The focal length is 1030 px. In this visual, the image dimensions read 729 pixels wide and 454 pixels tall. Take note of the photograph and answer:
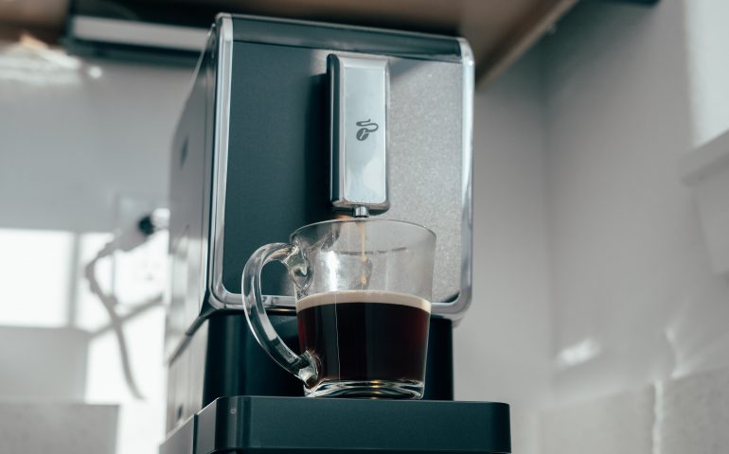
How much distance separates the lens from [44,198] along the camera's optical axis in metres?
1.44

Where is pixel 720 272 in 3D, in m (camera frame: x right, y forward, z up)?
(0.38, 1.11, -0.05)

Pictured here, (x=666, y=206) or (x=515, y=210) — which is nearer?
(x=666, y=206)

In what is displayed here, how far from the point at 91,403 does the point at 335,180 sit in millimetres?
637

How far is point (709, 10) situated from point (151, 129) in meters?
0.77

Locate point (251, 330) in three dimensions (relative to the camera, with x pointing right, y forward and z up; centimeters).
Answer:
(-10, 88, -9)

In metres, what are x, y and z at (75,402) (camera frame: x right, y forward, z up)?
(-0.38, 1.36, -0.23)

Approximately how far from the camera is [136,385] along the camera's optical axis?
1.42m

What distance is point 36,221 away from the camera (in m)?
1.43

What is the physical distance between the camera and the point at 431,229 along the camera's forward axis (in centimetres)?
97

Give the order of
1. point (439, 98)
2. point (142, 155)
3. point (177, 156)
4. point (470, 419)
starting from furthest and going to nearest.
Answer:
point (142, 155) > point (177, 156) > point (439, 98) > point (470, 419)

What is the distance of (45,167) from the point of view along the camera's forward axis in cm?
145

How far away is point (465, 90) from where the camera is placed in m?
1.01

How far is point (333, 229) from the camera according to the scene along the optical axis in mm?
819

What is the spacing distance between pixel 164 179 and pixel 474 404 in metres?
0.80

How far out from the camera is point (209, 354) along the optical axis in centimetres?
91

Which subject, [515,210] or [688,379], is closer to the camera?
[688,379]

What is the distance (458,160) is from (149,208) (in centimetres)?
62

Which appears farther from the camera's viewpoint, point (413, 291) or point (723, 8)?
point (723, 8)

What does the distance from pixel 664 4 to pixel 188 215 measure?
0.67 metres

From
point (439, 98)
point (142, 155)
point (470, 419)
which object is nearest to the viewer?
point (470, 419)

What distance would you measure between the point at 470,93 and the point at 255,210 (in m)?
0.25

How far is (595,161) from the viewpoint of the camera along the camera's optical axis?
4.77 feet
